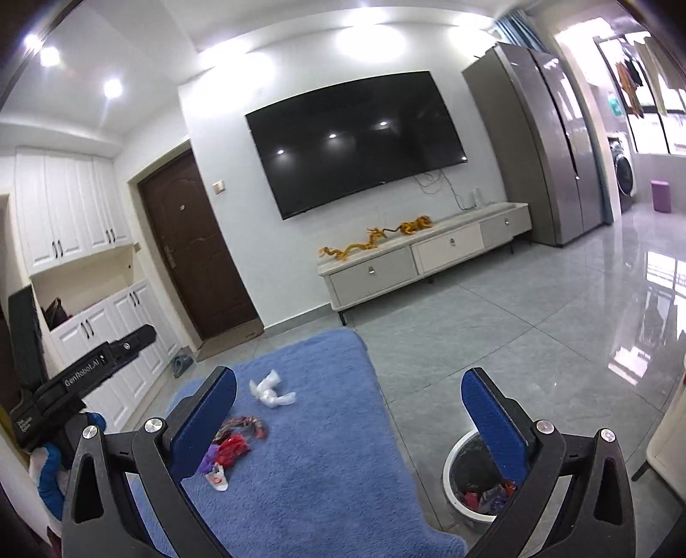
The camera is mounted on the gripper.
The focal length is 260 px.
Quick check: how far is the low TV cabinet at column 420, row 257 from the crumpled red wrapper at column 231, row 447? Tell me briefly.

I'd say 1.66 meters.

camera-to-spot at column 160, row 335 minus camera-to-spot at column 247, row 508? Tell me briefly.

The spot at column 160, row 335 sits 1.85 meters further back.

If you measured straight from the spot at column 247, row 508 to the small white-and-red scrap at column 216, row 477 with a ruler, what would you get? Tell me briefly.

About 0.09 meters apart.

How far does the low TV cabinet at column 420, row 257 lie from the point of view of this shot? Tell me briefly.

I'd estimate 1.78 meters.

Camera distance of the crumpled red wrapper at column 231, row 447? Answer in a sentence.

The crumpled red wrapper at column 231, row 447 sits about 0.37 meters away.

